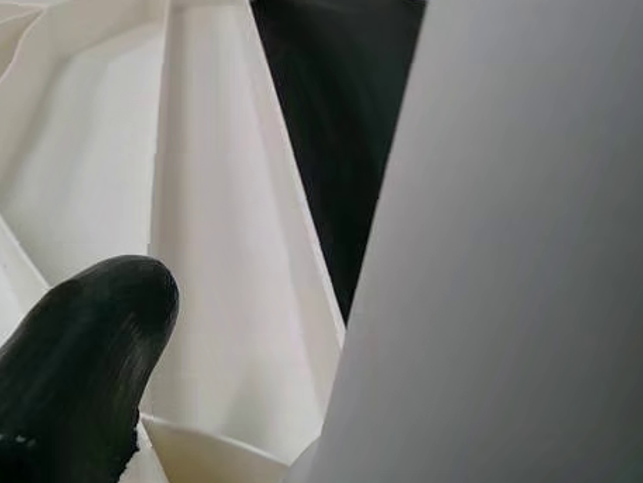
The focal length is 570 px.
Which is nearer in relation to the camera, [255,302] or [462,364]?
[462,364]

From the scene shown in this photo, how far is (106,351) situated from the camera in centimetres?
7.0

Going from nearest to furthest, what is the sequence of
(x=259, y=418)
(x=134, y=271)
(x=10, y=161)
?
1. (x=134, y=271)
2. (x=259, y=418)
3. (x=10, y=161)

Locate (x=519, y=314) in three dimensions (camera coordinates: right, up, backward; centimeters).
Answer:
(1.9, -0.7, -5.5)

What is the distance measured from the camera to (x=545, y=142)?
0.205 feet

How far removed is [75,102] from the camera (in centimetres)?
24.3

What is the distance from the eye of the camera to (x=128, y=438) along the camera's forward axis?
3.00 inches

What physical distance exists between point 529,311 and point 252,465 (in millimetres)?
72

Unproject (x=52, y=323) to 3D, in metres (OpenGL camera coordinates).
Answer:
(-0.034, -0.010, -0.069)

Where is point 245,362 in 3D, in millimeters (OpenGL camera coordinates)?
(-20, -31, -146)

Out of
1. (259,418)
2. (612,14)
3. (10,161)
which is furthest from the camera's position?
(10,161)

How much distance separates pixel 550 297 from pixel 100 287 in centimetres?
5.9

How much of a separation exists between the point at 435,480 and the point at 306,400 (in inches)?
2.81

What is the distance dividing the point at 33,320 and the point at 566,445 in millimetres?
64

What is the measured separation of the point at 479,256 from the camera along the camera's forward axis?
70mm

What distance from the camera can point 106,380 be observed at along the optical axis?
0.224ft

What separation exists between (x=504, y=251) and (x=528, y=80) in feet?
0.064

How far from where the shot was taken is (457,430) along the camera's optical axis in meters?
0.065

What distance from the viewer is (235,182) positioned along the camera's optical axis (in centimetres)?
21.2

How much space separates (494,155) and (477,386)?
0.087ft

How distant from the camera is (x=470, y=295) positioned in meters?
0.069

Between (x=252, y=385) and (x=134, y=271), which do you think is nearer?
(x=134, y=271)

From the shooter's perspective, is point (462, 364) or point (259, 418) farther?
point (259, 418)
